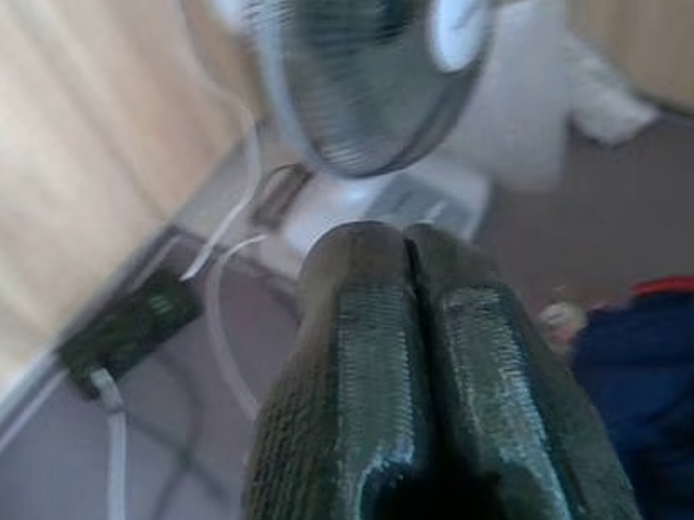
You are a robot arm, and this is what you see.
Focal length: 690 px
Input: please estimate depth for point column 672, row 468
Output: Depth: 0.451m.
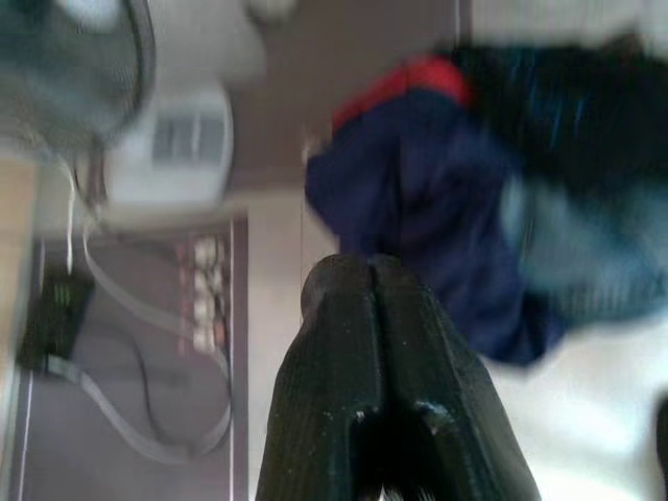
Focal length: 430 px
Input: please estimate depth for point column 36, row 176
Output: Depth: 0.859m.
